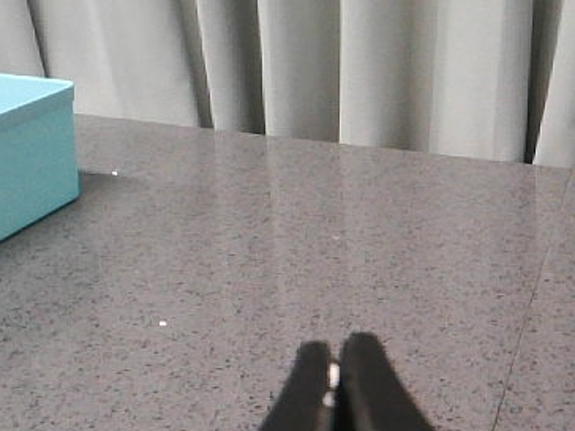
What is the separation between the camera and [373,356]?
0.106m

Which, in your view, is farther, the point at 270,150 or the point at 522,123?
the point at 270,150

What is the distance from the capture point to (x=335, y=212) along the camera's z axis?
641 millimetres

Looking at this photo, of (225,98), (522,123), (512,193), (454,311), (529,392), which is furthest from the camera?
(225,98)

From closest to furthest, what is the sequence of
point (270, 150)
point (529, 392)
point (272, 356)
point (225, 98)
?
point (529, 392)
point (272, 356)
point (270, 150)
point (225, 98)

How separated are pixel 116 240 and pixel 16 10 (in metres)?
0.406

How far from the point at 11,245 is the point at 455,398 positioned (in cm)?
36.7

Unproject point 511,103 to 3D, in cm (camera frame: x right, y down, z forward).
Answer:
(20.3, -10.2, 69.4)

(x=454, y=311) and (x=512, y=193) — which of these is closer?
(x=454, y=311)

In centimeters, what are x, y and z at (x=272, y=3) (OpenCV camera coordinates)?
(-1.5, -20.9, 76.3)

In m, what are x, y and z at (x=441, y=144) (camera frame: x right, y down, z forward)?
(0.151, -0.069, 0.751)

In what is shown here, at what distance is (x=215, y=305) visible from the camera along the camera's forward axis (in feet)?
1.712

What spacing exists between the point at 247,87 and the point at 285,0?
0.384 ft

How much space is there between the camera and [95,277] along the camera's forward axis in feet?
1.856

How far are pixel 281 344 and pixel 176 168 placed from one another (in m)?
0.313

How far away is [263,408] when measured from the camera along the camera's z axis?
0.426 m

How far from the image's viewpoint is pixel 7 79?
677mm

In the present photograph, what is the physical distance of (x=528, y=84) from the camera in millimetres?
697

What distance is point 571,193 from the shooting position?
2.119 ft

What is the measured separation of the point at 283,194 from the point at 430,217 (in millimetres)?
132

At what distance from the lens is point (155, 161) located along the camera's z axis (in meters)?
0.765

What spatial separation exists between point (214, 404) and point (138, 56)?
20.36 inches

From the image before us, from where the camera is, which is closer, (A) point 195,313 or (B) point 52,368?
(B) point 52,368
